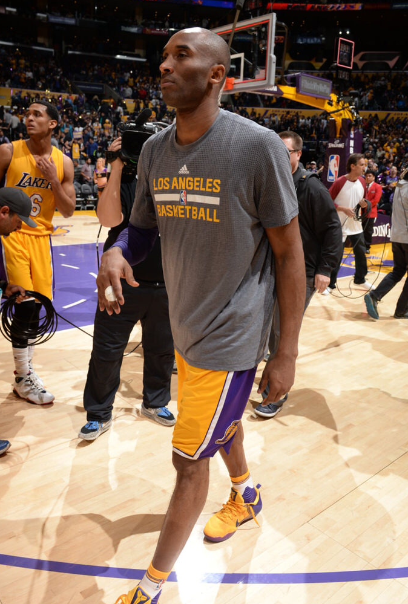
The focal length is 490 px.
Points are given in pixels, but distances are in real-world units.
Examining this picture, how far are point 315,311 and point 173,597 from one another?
462 centimetres

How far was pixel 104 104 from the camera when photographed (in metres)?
21.6

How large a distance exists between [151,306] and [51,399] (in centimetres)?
108

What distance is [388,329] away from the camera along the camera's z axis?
5574 millimetres

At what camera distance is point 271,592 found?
1.98 meters

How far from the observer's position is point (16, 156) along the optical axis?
3.28m

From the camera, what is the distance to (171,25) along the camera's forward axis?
3021 cm

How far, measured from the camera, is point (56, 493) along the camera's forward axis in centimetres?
254

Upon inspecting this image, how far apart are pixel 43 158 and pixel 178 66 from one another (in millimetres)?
1997

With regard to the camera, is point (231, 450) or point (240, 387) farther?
point (231, 450)

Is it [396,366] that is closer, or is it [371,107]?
[396,366]

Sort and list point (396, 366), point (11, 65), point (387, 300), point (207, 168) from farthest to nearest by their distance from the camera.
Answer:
1. point (11, 65)
2. point (387, 300)
3. point (396, 366)
4. point (207, 168)

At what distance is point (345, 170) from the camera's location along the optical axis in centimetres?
1112

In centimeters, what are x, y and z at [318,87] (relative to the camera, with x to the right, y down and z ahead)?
(242, -452, 1010)

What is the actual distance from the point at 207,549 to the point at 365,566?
0.69 metres

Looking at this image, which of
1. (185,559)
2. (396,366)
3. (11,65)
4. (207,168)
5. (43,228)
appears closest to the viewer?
(207,168)

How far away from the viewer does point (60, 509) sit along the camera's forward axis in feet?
7.94

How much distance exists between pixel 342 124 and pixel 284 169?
1033 cm

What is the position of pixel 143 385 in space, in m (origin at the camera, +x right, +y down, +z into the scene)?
(-0.46, 0.64, 3.73)

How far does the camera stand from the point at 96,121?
20.5 metres

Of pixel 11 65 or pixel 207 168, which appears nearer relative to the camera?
pixel 207 168

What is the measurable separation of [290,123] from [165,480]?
82.5ft

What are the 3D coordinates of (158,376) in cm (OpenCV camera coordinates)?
(-30, 50, 326)
